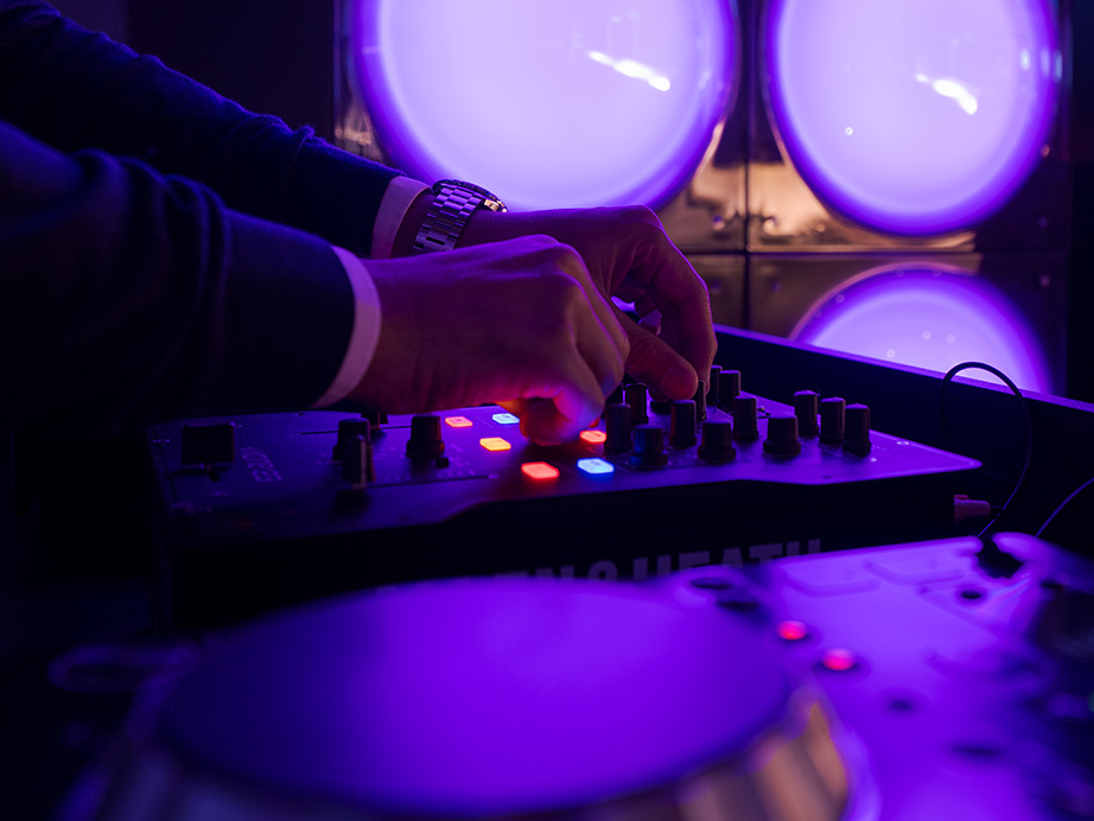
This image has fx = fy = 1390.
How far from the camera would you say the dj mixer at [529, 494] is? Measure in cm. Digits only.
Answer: 59
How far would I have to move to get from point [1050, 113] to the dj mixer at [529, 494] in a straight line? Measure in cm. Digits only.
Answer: 136
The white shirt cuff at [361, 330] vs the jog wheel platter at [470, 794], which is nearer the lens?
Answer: jog wheel platter
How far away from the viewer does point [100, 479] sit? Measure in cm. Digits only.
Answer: 78
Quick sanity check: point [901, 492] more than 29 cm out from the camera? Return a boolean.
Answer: True
